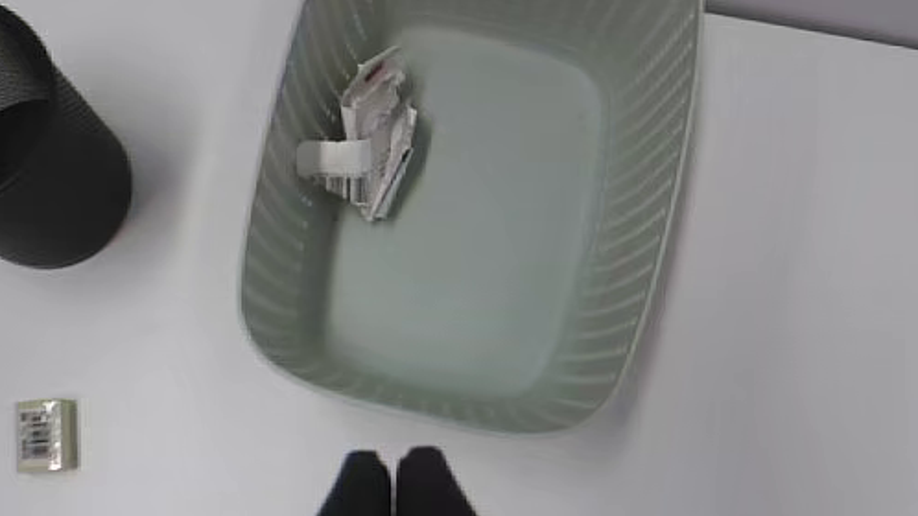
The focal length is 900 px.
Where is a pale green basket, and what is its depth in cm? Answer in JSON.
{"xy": [489, 308], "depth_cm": 40.1}
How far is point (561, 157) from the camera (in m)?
0.407
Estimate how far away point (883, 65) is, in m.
0.410
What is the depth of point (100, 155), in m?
0.367
